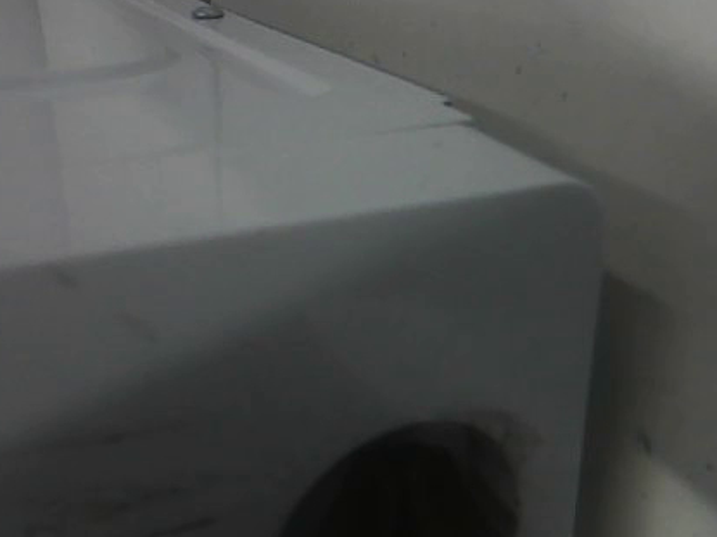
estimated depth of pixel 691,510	5.0 inches
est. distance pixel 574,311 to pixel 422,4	3.6 inches
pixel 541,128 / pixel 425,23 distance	1.9 inches
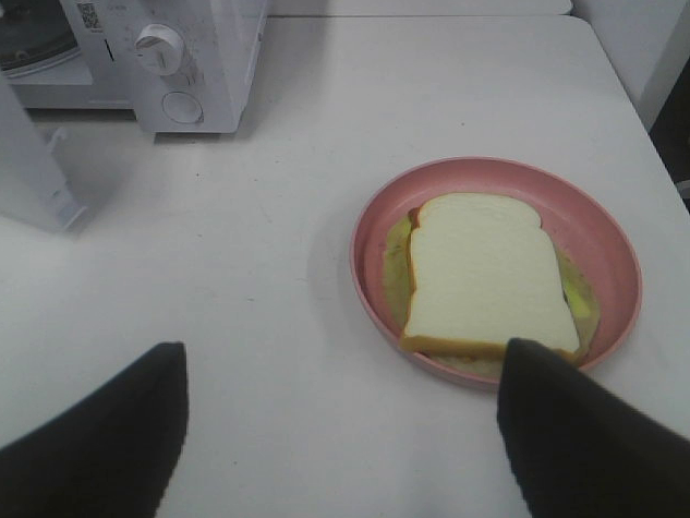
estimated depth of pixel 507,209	15.9 inches
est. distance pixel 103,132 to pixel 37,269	6.8 inches
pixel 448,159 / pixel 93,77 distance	12.4 inches
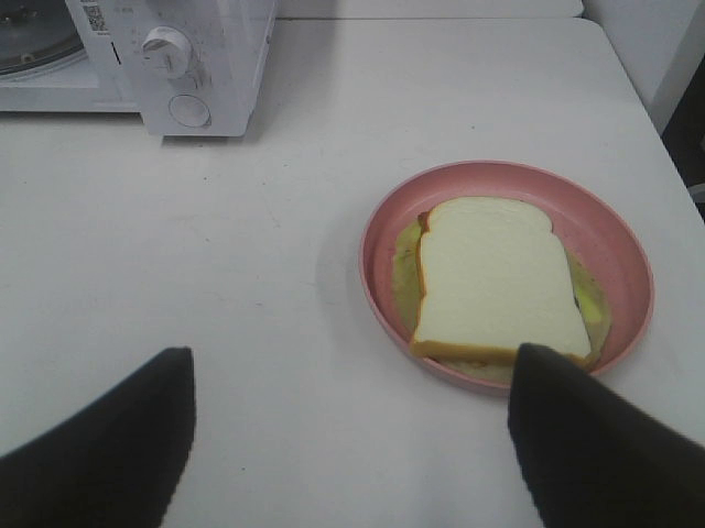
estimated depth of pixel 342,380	14.6 inches
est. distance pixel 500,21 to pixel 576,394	26.4 inches
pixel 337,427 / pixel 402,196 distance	7.6 inches
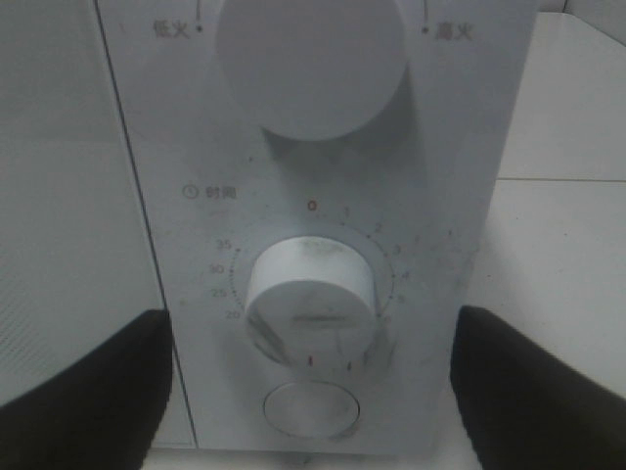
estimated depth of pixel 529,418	3.4 inches
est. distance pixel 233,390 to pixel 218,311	1.5 inches
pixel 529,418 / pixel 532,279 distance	9.8 inches
